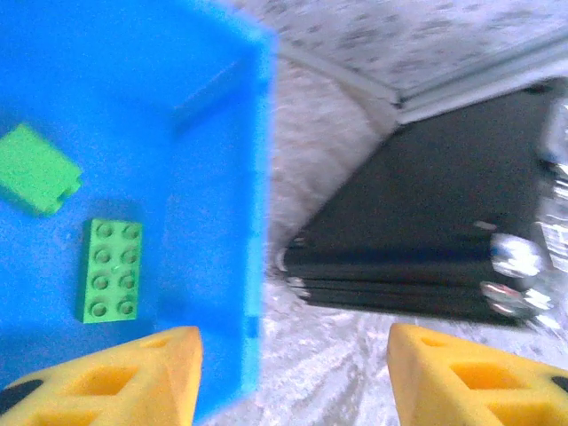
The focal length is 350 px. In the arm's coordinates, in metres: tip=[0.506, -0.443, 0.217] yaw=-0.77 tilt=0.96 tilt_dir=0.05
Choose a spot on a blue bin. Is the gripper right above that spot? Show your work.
Blue bin: at (151, 90)
Where the gripper would land: (103, 308)
Error right in the image ≈ 0.017 m
Error up in the image ≈ 0.153 m
Image right, in the arm's axes = (cos(yaw), sin(yaw)) = (cos(-0.77), sin(-0.77)) = (0.718, -0.696)
Image up, in the arm's axes = (-sin(yaw), cos(yaw)) = (0.696, 0.718)
Move = error right · image right + error up · image up = 0.017 · (0.718, -0.696) + 0.153 · (0.696, 0.718) = (0.119, 0.098) m
New position = tip + move = (0.506, -0.443) + (0.119, 0.098) = (0.625, -0.345) m
Distance to move = √(0.119² + 0.098²) = 0.154 m
Lined up (within 0.02 m)? 0.154 ≥ 0.02, so no
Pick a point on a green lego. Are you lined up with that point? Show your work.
Green lego: at (111, 279)
Where the gripper would land: (103, 308)
Error right in the image ≈ 0.003 m
Error up in the image ≈ 0.018 m
Image right, in the arm's axes = (cos(yaw), sin(yaw)) = (cos(-0.77), sin(-0.77)) = (0.718, -0.696)
Image up, in the arm's axes = (-sin(yaw), cos(yaw)) = (0.696, 0.718)
Move = error right · image right + error up · image up = 0.003 · (0.718, -0.696) + 0.018 · (0.696, 0.718) = (0.015, 0.011) m
New position = tip + move = (0.506, -0.443) + (0.015, 0.011) = (0.521, -0.432) m
Distance to move = √(0.015² + 0.011²) = 0.019 m
Lined up (within 0.02 m)? 0.019 < 0.02, so yes
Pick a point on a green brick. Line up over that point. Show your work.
Green brick: at (38, 177)
Where the gripper would land: (103, 308)
Error right in the image ≈ -0.043 m
Error up in the image ≈ 0.074 m
Image right, in the arm's axes = (cos(yaw), sin(yaw)) = (cos(-0.77), sin(-0.77)) = (0.718, -0.696)
Image up, in the arm's axes = (-sin(yaw), cos(yaw)) = (0.696, 0.718)
Move = error right · image right + error up · image up = -0.043 · (0.718, -0.696) + 0.074 · (0.696, 0.718) = (0.021, 0.083) m
New position = tip + move = (0.506, -0.443) + (0.021, 0.083) = (0.527, -0.360) m
Distance to move = √(0.021² + 0.083²) = 0.086 m
Already lined up (within 0.02 m)? 0.086 ≥ 0.02, so no
